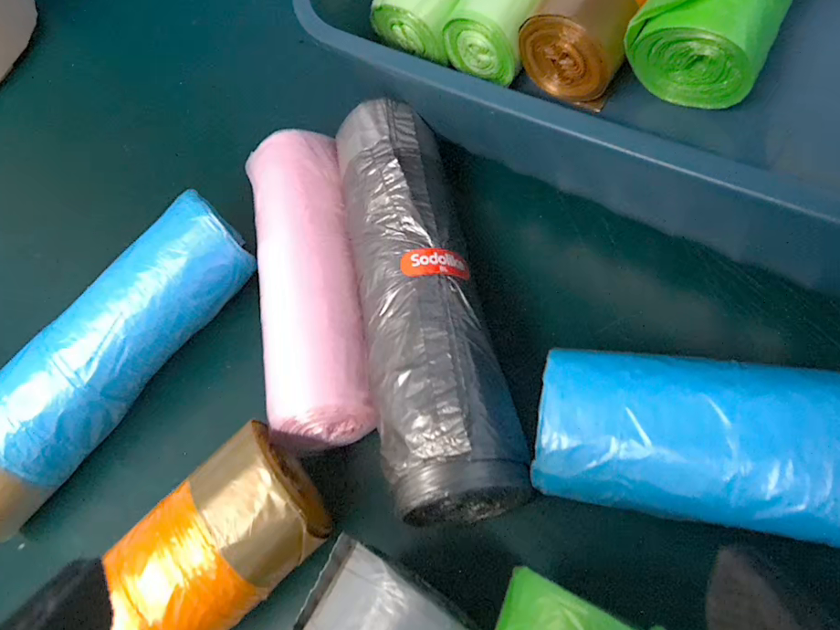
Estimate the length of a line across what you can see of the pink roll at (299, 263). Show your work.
Physical size ≈ 13.3 cm
Edges: (281, 132), (326, 447)
Size in pixels = sqrt((326 - 281)^2 + (447 - 132)^2) = 318 px
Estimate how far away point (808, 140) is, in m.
0.241
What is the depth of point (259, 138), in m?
0.348
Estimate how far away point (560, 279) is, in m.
0.247
